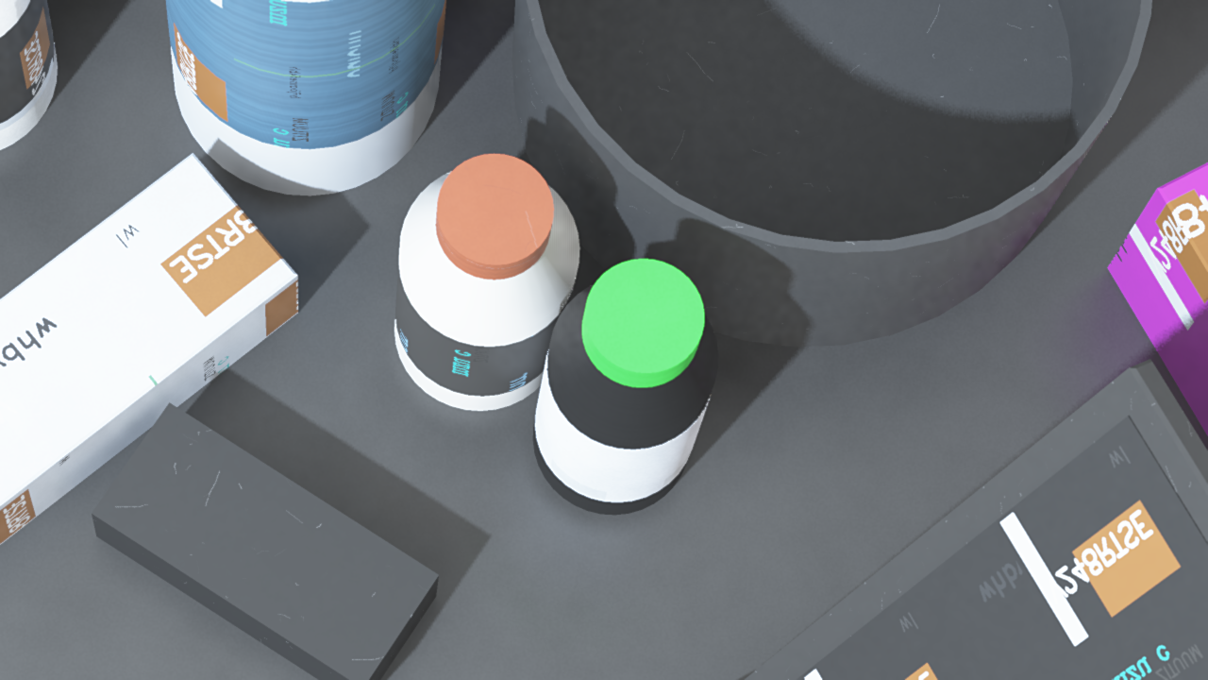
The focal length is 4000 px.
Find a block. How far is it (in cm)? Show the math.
Location: (263, 552)
Edge pixels: (126, 464), (404, 643)
Apparent size = √((404 - 126)² + (643 - 464)²) = 331 px
Physical size ≈ 8.9 cm
Depth = focal length · physical size / apparent size = 4000 · 8.9 / 331 = 107.6 cm
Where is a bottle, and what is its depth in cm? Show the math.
Location: (483, 282)
Edge pixels: (397, 275), (573, 288)
Apparent size = √((573 - 397)² + (288 - 275)²) = 176 px
Physical size ≈ 4.6 cm
Depth = focal length · physical size / apparent size = 4000 · 4.6 / 176 = 104.5 cm
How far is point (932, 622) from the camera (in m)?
1.027
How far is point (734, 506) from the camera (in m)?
1.116
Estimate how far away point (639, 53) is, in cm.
114.8
